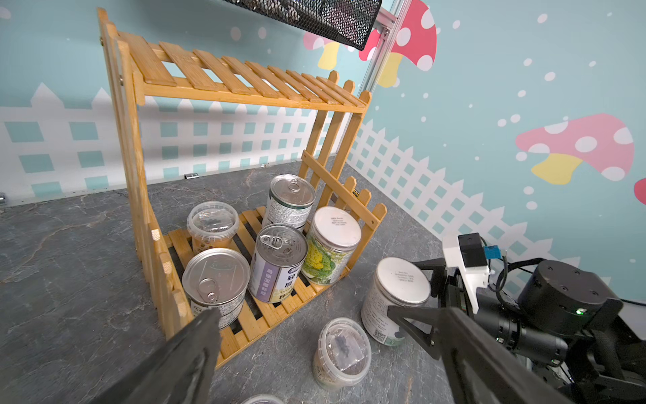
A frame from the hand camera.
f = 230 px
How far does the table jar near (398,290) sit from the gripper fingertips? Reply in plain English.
From the end effector fingertips to the table jar near (398,290) it is 271 millimetres.
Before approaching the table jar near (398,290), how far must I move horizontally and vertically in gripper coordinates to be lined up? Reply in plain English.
The in-plane displacement from the gripper axis to the table jar near (398,290) amounts to 107 millimetres right and 177 millimetres down.
